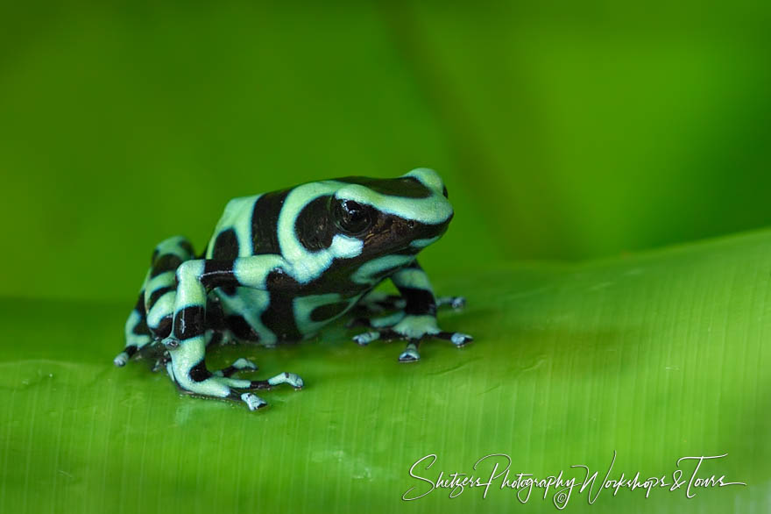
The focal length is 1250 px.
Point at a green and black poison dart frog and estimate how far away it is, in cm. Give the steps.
Position in the image: (293, 276)
Edges: (115, 358), (451, 218)
Span in pixels = sqrt((451 - 115)^2 + (358 - 218)^2) = 364 px
Real span ≈ 3.2 cm
Depth = focal length * real span / span in pixels = 1250 * 3.2 / 364 = 11.0 cm
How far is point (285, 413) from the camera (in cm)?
9.4
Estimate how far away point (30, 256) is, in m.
0.127
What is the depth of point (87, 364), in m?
0.101
